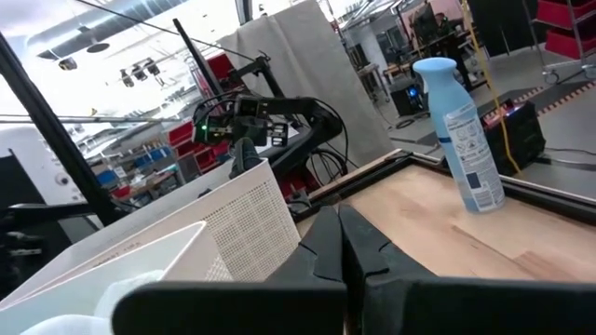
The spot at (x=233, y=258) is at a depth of 41 centimetres.
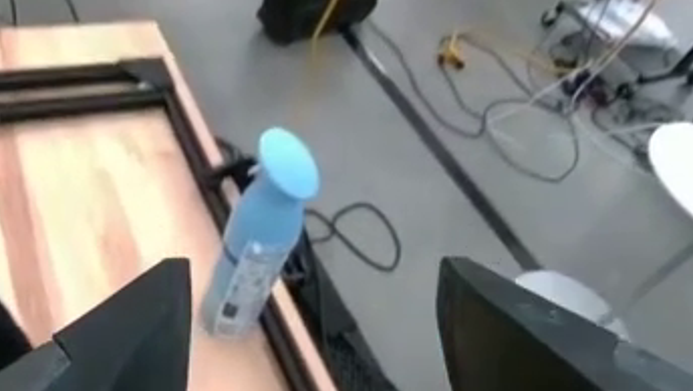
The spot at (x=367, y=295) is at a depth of 193 centimetres.
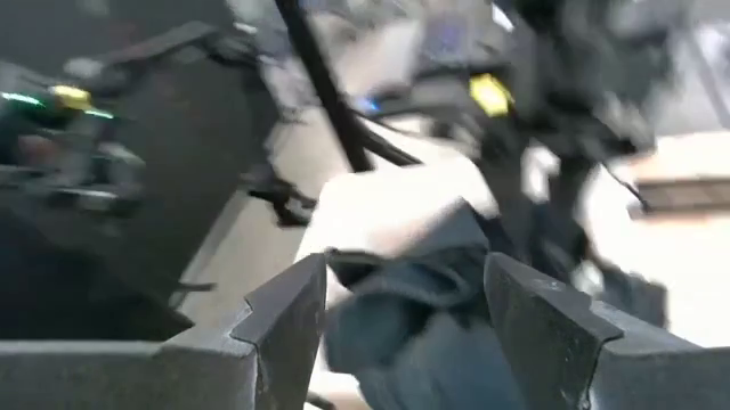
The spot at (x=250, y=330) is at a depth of 6 centimetres.
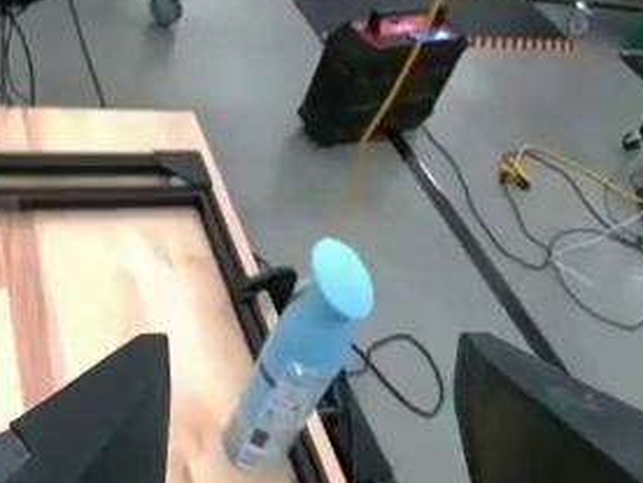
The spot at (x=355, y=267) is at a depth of 55 centimetres.
